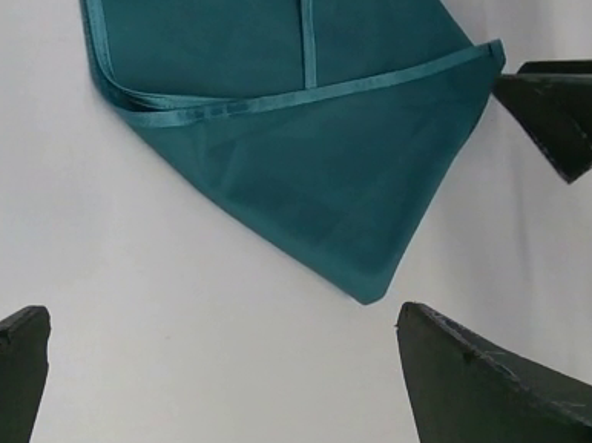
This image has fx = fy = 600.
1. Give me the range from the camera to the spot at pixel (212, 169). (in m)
0.359 metres.
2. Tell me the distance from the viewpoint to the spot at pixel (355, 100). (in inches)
16.6 inches.
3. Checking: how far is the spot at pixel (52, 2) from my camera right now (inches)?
12.2 inches.
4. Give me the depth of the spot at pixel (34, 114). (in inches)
12.0 inches.
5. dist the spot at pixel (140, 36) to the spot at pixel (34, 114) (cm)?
7.6 centimetres.
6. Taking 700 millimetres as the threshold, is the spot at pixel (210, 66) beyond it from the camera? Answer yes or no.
No.
